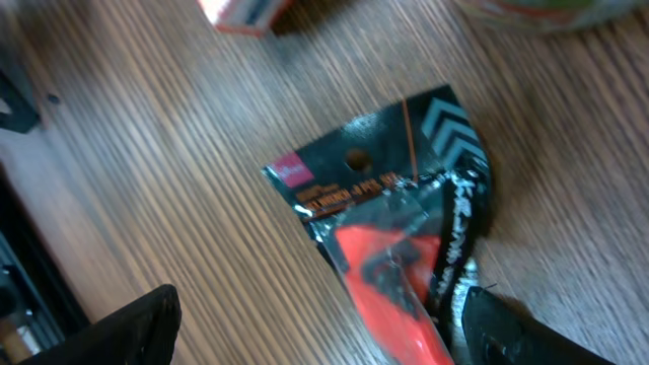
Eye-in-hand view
Move the jaws to point at the green-lidded jar: how far each way? Use a full sentence.
The gripper is lined up with the green-lidded jar once it moves 5.9cm to the right and 7.6cm up.
Estimate the camera's range to the green-lidded jar. Use a full sentence.
The green-lidded jar has a depth from the camera of 9.1cm.
